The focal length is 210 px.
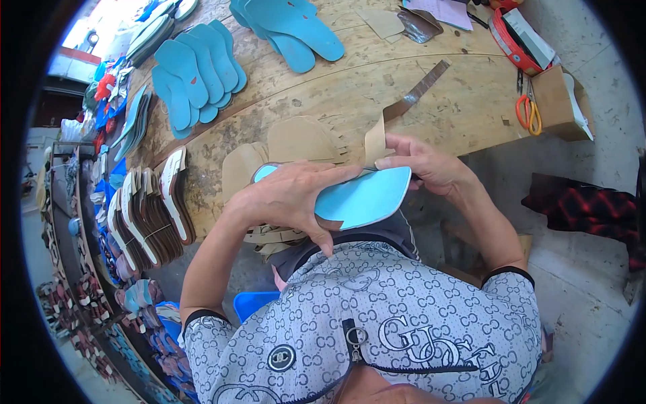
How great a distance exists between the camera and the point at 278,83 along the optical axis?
0.372 m

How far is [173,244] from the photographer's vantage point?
1.324 ft

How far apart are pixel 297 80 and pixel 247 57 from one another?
16.2 cm

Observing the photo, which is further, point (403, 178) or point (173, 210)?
point (173, 210)

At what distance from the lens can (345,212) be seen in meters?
0.237

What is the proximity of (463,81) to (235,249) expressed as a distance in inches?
21.34

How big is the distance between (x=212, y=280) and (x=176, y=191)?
29.1 cm

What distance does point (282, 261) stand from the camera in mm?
496

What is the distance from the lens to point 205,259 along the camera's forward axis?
216 millimetres

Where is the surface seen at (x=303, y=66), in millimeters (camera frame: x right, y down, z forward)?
(-69, -277, 354)

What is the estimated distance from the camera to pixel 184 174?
1.333 feet

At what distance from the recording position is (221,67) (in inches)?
13.22

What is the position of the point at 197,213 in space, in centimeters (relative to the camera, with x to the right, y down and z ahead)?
(-33.6, 2.8, 41.4)

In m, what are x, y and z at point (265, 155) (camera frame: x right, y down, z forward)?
(-0.138, -0.090, 0.375)

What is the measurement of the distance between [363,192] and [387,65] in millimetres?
306

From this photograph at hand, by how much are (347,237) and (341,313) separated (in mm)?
246

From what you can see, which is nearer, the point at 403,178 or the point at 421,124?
the point at 403,178

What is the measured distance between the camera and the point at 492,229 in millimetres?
243

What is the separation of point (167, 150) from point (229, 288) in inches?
47.69

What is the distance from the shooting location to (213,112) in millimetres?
372

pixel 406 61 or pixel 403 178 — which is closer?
pixel 403 178
